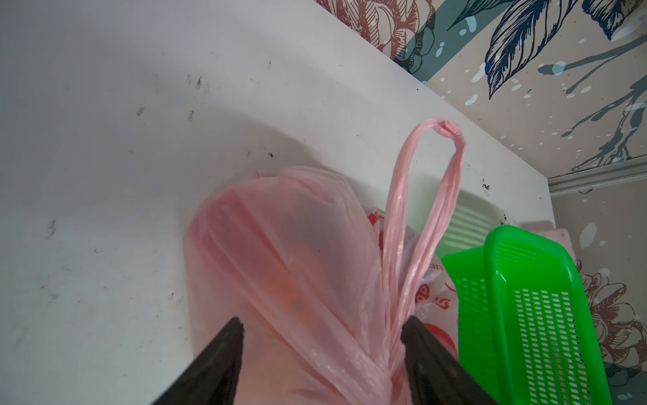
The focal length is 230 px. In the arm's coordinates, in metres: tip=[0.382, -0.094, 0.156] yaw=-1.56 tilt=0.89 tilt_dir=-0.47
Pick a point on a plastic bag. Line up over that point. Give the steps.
Plastic bag: at (349, 302)
Going straight down, the gripper lands at: (275, 310)
Error right in the image ≈ 0.039 m
Error up in the image ≈ 0.005 m
Image right, in the arm's axes = (cos(yaw), sin(yaw)) = (cos(-1.56), sin(-1.56)) = (0.011, -1.000)
Image up, in the arm's axes = (-sin(yaw), cos(yaw)) = (1.000, 0.011)
Move = error right * image right + error up * image up = 0.039 * (0.011, -1.000) + 0.005 * (1.000, 0.011) = (0.005, -0.039) m
Goal = tip + move = (0.382, -0.094) + (0.005, -0.039) = (0.387, -0.133) m
Distance to move = sqrt(0.005^2 + (-0.039)^2) = 0.039 m
Lined up before moving (within 0.02 m)? 0.039 >= 0.02, so no
